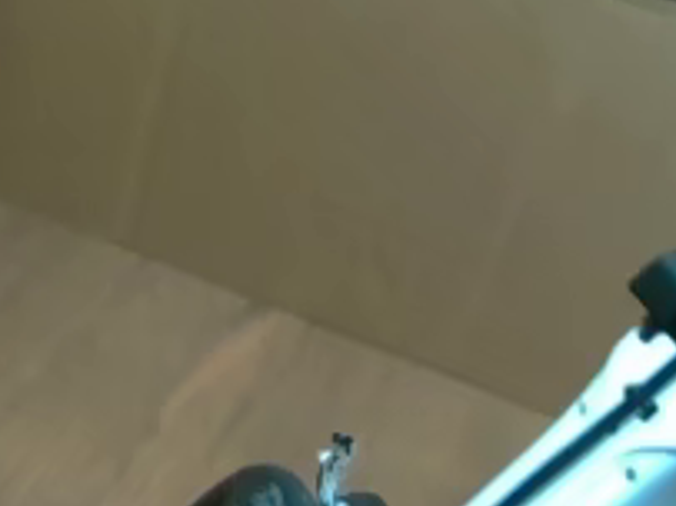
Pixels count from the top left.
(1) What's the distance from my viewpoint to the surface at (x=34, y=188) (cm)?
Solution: 117.1cm.
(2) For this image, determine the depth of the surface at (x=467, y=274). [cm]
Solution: 109.2cm.
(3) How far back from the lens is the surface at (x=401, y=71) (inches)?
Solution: 40.4in.
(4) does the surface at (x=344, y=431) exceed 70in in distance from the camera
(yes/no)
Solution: No.
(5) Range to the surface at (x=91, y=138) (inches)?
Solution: 44.5in.
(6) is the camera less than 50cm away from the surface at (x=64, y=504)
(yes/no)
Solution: No.
